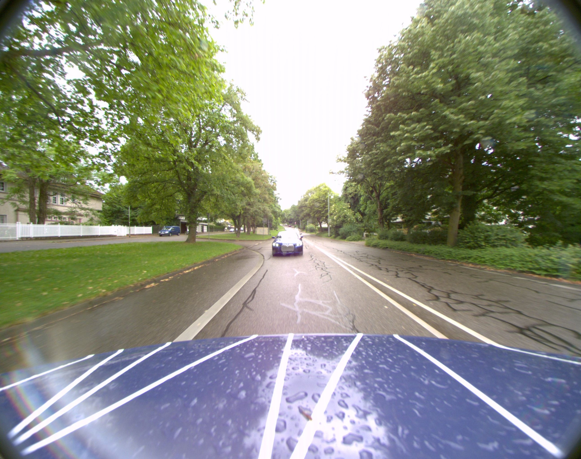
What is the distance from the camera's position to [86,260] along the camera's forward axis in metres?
8.74

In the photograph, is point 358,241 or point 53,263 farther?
point 358,241

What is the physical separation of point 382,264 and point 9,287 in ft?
39.2

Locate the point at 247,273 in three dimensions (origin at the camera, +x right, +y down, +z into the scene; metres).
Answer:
(-1.73, 1.63, 8.05)

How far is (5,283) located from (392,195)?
92.4 ft

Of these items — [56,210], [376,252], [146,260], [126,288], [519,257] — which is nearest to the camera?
[126,288]

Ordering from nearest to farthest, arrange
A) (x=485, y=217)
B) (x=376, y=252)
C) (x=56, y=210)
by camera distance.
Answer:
(x=376, y=252)
(x=485, y=217)
(x=56, y=210)

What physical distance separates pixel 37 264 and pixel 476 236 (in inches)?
723

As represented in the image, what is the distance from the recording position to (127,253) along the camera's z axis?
11.2 m

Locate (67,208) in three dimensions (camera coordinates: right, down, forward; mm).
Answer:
(-32463, -3401, 29485)

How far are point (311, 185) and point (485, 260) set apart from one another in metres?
46.0

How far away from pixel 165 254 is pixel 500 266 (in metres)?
15.7

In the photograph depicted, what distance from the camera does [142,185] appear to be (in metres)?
13.8

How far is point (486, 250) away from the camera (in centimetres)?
935

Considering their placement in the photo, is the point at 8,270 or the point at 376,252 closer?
the point at 8,270

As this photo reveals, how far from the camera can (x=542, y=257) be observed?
7485 mm

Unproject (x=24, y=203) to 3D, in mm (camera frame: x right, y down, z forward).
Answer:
(-28545, -3048, 21818)

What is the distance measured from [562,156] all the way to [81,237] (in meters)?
42.0

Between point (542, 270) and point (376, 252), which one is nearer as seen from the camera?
point (542, 270)

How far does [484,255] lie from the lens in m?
8.97

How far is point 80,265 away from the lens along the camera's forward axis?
7.75 m

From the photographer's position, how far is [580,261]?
6260 mm

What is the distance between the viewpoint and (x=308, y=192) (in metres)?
50.2
